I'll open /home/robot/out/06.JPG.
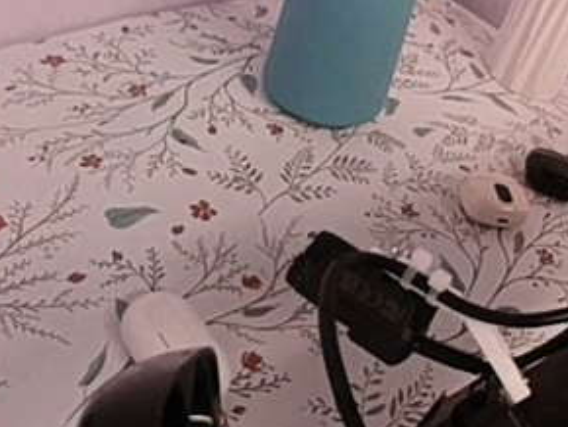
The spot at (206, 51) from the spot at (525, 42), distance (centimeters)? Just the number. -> 30.1
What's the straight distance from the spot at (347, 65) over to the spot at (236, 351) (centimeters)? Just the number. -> 22.6
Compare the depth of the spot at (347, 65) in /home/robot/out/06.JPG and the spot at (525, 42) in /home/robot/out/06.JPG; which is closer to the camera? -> spot at (347, 65) in /home/robot/out/06.JPG
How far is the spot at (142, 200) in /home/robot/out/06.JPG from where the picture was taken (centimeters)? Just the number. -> 40.1
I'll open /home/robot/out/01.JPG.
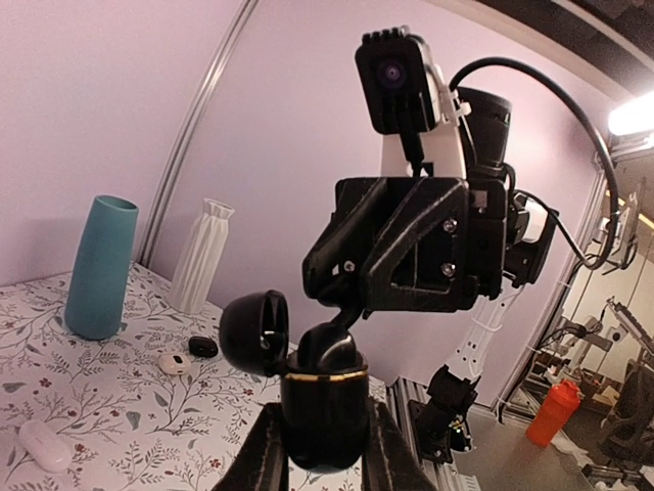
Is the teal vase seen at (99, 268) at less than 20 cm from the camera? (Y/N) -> N.
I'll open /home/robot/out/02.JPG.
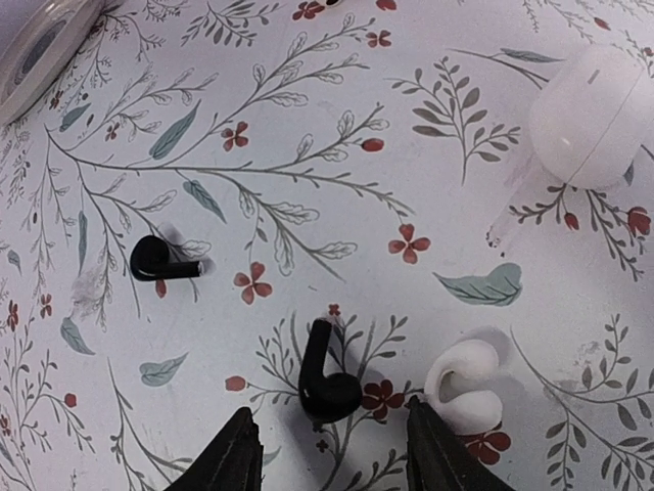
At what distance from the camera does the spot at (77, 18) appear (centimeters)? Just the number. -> 18.9
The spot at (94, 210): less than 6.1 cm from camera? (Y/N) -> N.
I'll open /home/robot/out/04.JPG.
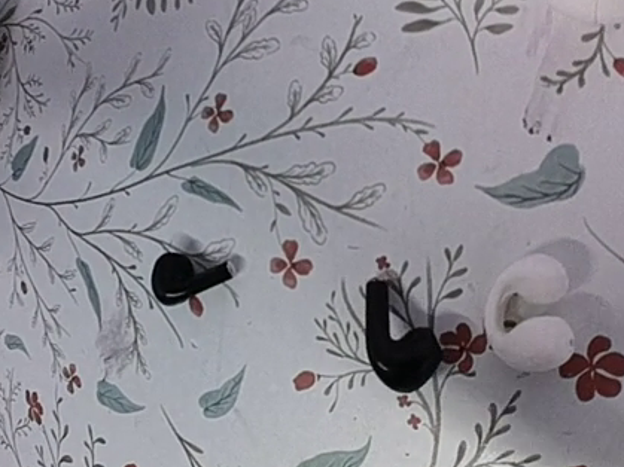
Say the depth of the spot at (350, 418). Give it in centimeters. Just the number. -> 14.2
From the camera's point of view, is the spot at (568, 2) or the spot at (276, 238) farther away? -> spot at (276, 238)
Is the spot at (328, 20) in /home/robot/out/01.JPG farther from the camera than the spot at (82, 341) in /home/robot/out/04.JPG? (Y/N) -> Y.
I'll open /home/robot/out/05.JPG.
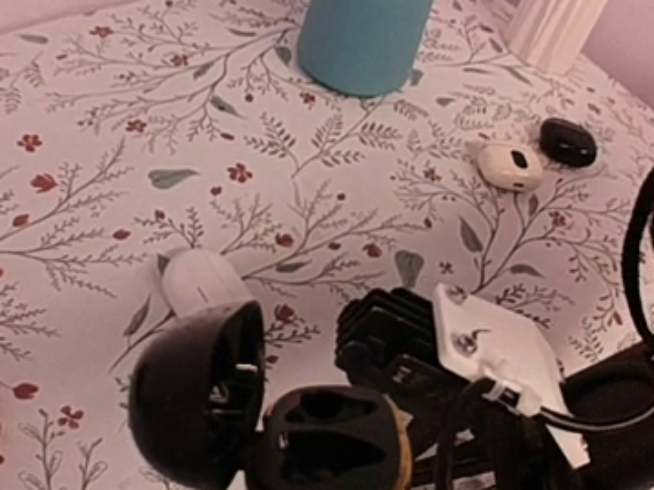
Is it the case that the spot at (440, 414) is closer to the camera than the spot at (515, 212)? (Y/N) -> Y.
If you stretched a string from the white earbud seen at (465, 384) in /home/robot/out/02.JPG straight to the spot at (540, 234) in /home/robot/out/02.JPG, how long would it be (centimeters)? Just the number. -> 5.3
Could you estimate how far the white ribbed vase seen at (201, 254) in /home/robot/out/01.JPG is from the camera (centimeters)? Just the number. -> 67.0
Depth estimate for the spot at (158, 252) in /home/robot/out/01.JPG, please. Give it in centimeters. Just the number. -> 86.2
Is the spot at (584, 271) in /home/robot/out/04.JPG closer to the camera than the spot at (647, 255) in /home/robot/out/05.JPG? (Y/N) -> Y.
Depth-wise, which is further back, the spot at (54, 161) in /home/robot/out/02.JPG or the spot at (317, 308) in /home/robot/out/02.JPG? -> spot at (54, 161) in /home/robot/out/02.JPG
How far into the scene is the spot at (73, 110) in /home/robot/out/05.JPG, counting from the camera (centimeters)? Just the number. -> 40.2
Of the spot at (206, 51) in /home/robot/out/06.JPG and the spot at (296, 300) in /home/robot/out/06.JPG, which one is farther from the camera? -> spot at (206, 51) in /home/robot/out/06.JPG
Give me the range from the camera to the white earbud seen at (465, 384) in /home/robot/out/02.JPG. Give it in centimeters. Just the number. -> 9.3
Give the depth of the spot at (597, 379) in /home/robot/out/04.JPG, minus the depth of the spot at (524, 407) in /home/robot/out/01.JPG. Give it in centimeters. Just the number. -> -75.9
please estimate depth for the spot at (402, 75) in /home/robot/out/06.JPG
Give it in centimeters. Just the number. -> 59.3
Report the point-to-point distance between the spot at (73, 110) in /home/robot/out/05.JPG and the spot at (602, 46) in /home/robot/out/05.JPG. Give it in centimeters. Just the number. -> 62.1
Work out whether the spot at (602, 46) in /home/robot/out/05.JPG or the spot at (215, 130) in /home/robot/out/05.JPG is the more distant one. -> spot at (602, 46) in /home/robot/out/05.JPG
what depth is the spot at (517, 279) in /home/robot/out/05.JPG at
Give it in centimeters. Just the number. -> 40.4
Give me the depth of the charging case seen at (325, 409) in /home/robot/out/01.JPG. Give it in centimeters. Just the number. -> 7.2
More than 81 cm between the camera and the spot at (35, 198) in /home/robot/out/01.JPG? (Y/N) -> N.
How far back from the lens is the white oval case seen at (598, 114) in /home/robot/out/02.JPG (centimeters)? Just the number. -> 8.1
